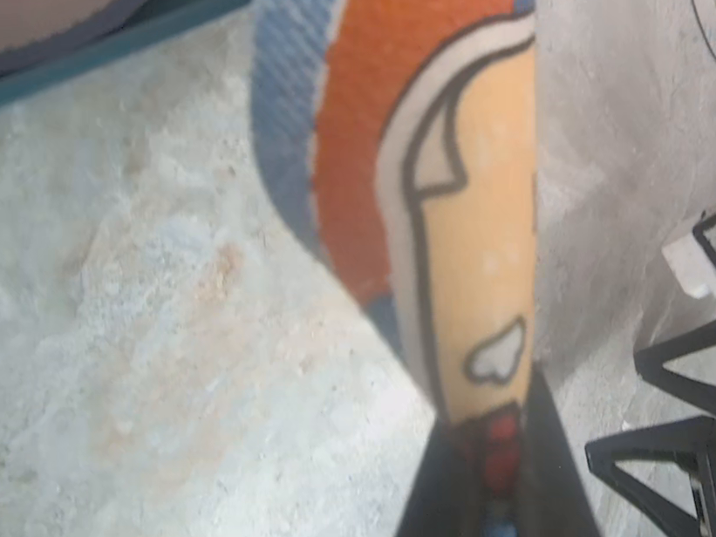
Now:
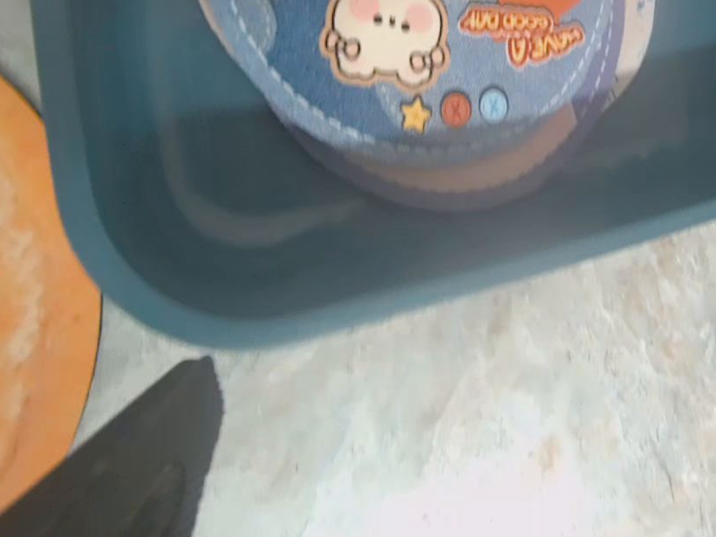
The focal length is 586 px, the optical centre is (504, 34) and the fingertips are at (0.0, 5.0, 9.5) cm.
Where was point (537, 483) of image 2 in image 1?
[221, 287]
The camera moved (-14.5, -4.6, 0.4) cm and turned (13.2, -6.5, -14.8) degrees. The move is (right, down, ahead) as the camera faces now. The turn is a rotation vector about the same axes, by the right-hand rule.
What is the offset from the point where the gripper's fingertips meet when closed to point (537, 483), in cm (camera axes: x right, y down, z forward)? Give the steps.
In image 1: (221, 287)
Lens distortion: small
Without the rotation = (221, 287) rotated by (-13.2, 6.5, 14.8) degrees = (196, 363)
Disparity in x = 196 - 537 = -341 px
Pixels from centre = 196 - 504 = -308 px
Depth = (focal length * move right - pixels from centre * move ahead) / disparity = (586 * (-14.5) - (-308) * 0.4) / (-341) = (-8497 - (-123.2)) / (-341) = -8373.8 / (-341) = 24.6 cm
Right of the camera: about 1.4 cm
Down from the camera: about 17.7 cm
Offset = (right, down, depth) - fingertips = (1.4, 17.7, 24.6) - (0.0, 5.0, 9.5) = (1.4, 12.7, 15.1) cm
If I closed now, would that point be between the fingertips? no
